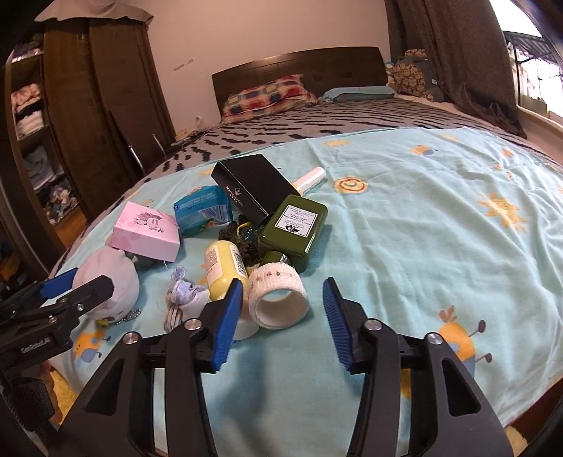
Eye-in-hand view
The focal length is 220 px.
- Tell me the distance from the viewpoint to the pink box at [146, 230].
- Around 19.2 centimetres.
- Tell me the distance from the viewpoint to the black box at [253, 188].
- Around 19.1 centimetres.
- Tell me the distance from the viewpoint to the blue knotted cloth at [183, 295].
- Around 11.8 centimetres.
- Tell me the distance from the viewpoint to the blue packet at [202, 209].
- Around 22.5 centimetres.
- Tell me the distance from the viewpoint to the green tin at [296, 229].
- Around 16.3 centimetres.
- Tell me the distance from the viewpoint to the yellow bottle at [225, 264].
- Around 14.9 centimetres.
